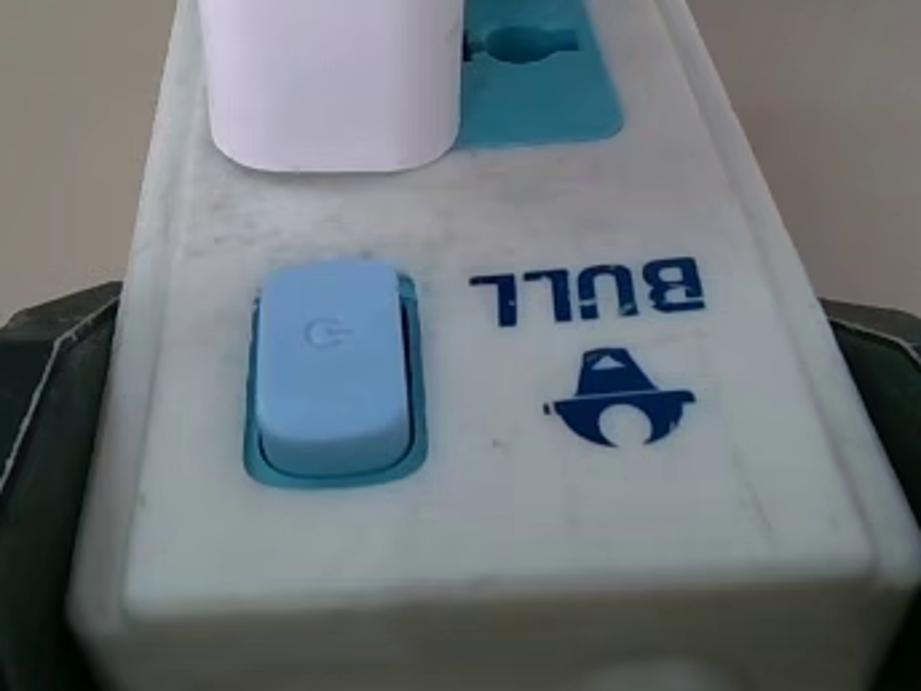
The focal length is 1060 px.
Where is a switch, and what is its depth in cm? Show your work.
Position in the image: (327, 403)
Edge pixels: (255, 373), (408, 364)
Size in the image = √((408 - 255)² + (373 - 364)²) = 153 px
Physical size ≈ 1.1 cm
Depth = focal length · physical size / size in the image = 1060 · 1.1 / 153 = 7.6 cm
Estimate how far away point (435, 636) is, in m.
0.069
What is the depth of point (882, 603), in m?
0.067
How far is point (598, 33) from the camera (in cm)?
11.1
